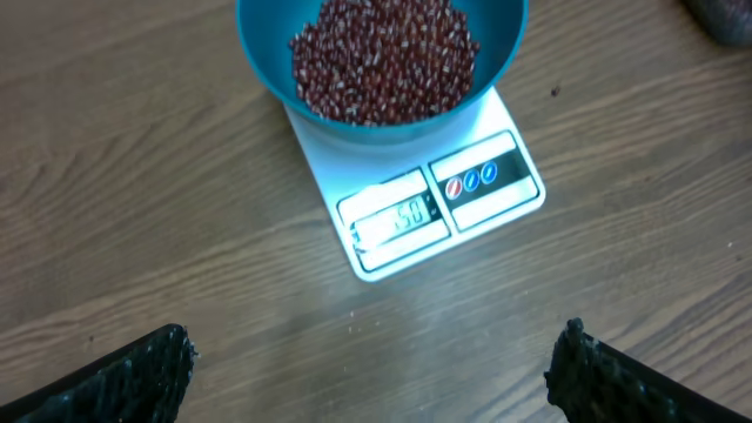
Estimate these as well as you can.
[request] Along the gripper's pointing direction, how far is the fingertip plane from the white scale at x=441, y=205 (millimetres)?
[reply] Around 181 mm
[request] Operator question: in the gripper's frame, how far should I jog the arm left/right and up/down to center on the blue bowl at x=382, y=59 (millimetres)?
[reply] Right by 3 mm, up by 52 mm
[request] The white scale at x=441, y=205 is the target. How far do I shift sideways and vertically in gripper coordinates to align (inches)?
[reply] Right by 1.8 in, down by 1.8 in
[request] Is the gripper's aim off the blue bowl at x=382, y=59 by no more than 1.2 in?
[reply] No
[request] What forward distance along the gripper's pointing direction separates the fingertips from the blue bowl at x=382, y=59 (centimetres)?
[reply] Around 21.0 cm
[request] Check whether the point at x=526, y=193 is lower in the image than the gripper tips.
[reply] No
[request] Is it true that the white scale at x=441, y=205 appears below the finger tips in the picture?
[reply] No
